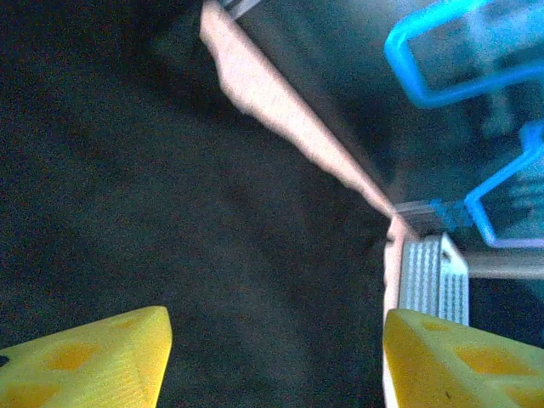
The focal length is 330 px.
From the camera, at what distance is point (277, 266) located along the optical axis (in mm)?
405

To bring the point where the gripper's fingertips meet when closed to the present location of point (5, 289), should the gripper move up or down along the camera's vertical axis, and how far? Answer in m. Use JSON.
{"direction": "down", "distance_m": 0.021}

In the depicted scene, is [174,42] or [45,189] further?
[174,42]

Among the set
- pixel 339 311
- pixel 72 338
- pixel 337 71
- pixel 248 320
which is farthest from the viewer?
pixel 339 311

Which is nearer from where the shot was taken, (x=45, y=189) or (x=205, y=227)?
(x=45, y=189)

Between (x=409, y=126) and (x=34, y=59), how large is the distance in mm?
450

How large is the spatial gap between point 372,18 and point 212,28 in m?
0.178

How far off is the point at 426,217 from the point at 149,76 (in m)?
0.615

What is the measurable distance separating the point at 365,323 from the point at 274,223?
0.276 metres

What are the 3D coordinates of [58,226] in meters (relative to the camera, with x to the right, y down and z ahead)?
(-0.154, 0.017, 0.236)

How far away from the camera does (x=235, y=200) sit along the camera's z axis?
36.6 centimetres

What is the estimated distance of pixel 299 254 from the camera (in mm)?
442

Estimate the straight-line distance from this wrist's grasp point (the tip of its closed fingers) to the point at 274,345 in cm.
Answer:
32.2

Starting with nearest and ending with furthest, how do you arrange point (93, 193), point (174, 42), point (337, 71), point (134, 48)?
point (93, 193) → point (134, 48) → point (174, 42) → point (337, 71)

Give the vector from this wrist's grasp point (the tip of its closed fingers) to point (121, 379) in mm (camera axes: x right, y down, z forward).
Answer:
(-32, 2, -25)

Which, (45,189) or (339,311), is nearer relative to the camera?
(45,189)

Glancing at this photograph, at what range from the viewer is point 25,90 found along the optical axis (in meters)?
0.231

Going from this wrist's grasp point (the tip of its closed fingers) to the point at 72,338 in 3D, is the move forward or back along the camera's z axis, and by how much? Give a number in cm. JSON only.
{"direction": "back", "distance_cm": 2.1}

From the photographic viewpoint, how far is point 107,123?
271 mm

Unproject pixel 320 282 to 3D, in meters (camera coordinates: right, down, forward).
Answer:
(0.068, 0.112, 0.468)

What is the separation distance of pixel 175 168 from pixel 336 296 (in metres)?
0.313

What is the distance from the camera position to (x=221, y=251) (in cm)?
34.3

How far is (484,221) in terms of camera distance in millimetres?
666

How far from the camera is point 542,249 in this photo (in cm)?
70.3

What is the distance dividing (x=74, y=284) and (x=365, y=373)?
474 millimetres

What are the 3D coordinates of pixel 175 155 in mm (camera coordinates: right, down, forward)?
(-92, -45, 315)

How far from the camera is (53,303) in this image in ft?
0.747
